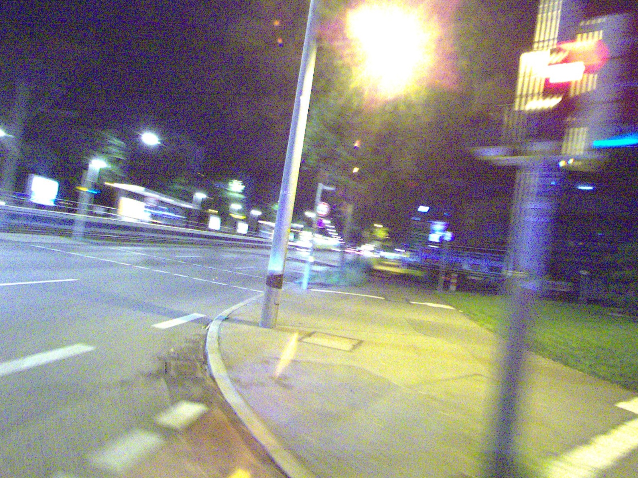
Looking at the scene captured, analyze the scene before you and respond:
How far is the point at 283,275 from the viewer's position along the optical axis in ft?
23.1

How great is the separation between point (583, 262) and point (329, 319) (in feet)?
195

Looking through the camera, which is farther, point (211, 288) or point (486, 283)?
point (486, 283)

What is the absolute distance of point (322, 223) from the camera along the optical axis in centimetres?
1714

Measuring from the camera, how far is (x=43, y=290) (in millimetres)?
7453

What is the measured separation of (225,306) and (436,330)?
4767 mm

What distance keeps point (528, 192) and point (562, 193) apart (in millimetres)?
218

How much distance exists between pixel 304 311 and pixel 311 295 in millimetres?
3385

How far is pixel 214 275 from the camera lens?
48.2ft

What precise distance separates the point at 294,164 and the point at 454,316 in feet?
22.9

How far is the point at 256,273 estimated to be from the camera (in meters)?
18.3

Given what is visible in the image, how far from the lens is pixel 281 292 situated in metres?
6.98

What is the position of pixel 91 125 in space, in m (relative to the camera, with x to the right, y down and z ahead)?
(-23.84, -11.48, 41.68)

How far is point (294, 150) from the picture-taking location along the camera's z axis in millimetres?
7061

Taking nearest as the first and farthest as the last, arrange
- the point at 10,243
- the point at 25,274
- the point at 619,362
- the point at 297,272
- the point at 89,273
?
the point at 619,362
the point at 25,274
the point at 89,273
the point at 10,243
the point at 297,272

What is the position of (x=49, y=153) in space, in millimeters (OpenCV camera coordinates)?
(-26571, -8055, 39086)

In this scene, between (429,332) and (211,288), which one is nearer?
(429,332)

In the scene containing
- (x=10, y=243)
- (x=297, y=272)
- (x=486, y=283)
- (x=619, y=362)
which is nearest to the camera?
(x=619, y=362)

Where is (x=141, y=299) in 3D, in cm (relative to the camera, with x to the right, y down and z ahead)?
(-375, 124, 830)

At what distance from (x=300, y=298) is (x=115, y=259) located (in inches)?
295

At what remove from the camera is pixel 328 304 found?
10.5 metres

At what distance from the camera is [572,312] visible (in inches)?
526

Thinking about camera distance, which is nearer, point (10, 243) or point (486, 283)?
point (10, 243)
